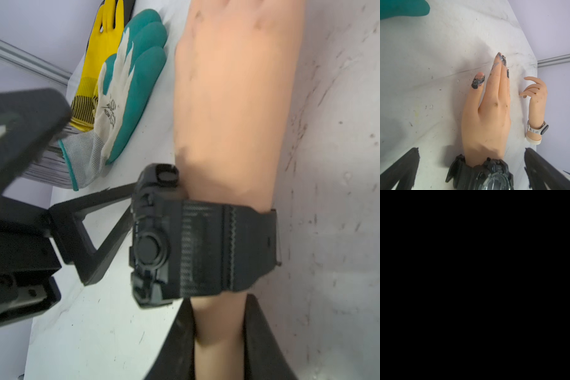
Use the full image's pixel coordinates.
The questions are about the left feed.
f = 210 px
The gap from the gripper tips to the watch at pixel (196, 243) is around 45 millimeters.
